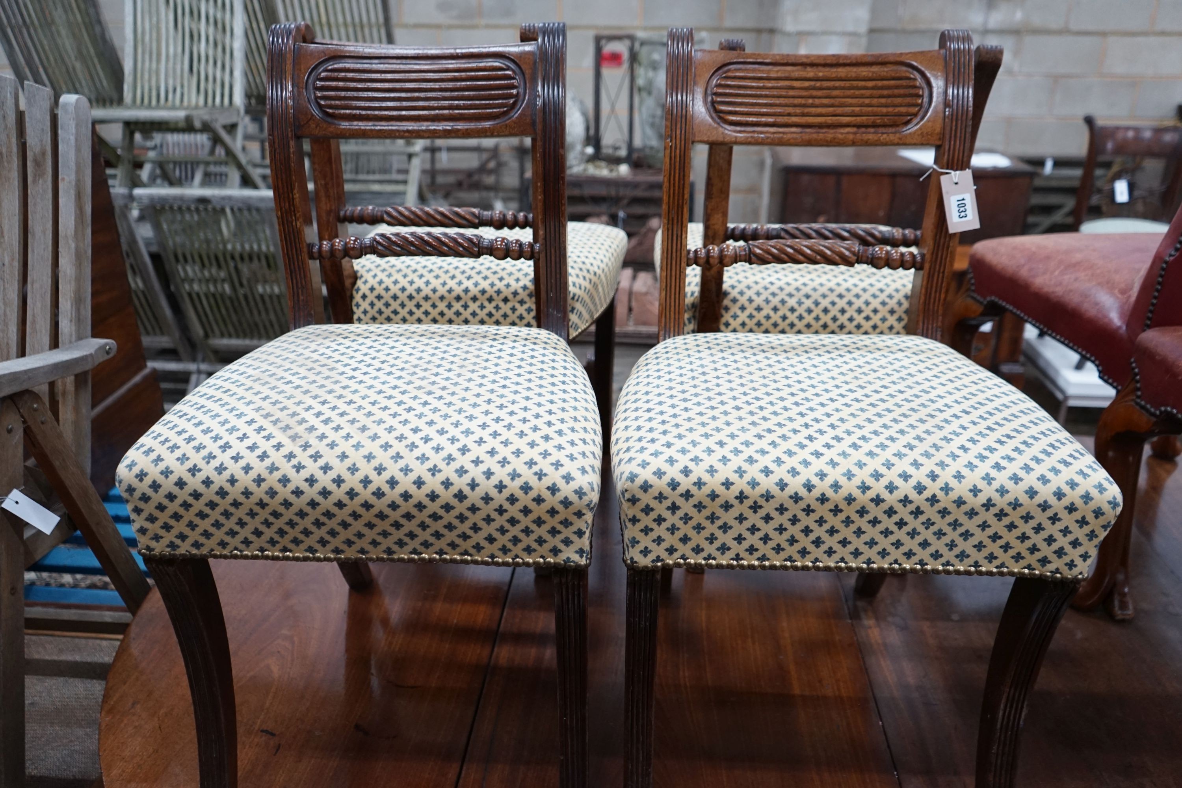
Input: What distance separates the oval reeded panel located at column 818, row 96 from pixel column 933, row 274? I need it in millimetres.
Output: 302 millimetres
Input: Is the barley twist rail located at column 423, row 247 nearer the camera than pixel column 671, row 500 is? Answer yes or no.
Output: no
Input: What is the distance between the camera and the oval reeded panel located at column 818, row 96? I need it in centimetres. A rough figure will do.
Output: 153 centimetres
